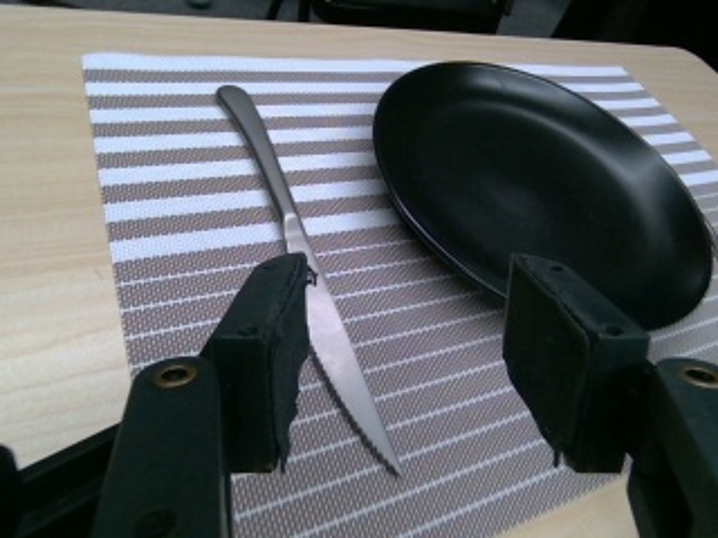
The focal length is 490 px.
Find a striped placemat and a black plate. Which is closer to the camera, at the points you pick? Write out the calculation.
Striped placemat: pixel (173, 200), depth ≈ 23.6 cm
Black plate: pixel (532, 180), depth ≈ 30.7 cm
Depths: 23.6 < 30.7
Closer to the camera: striped placemat
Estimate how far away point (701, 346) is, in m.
0.272
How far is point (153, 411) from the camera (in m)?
0.063
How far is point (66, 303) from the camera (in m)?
0.194
